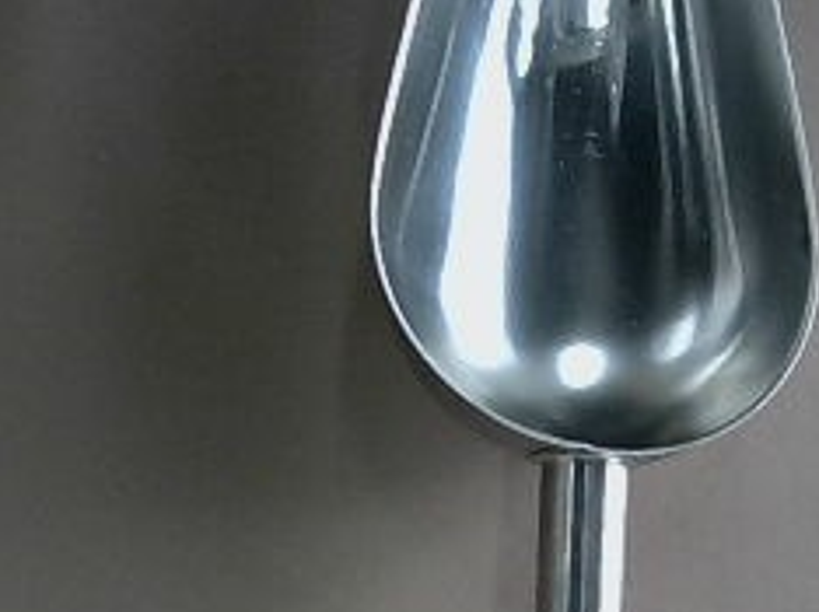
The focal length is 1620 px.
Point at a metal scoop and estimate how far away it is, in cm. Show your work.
Pixel: (596, 222)
Endpoints: (452, 390), (802, 340)
Span in pixels = sqrt((802 - 452)**2 + (390 - 340)**2) = 354 px
Actual span ~ 7.6 cm
Distance from the camera = focal length * actual span / span in pixels = 1620 * 7.6 / 354 = 34.8 cm
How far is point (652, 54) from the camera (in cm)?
36.0
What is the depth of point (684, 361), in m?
0.355
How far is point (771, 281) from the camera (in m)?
0.352
